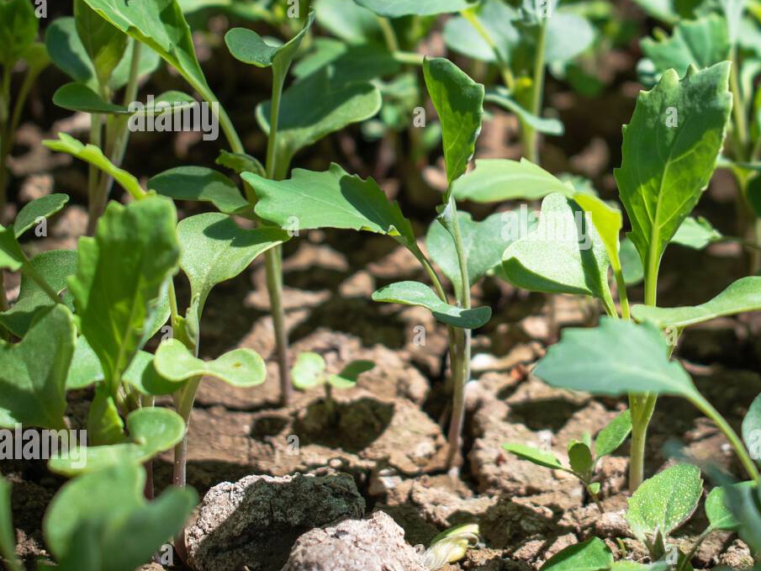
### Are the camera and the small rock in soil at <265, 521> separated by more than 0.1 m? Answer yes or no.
yes

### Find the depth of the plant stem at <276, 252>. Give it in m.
0.281 m

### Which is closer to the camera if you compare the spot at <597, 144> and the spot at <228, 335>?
the spot at <228, 335>

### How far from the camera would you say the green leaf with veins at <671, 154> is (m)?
0.248 m

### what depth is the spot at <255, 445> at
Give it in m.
0.281 m

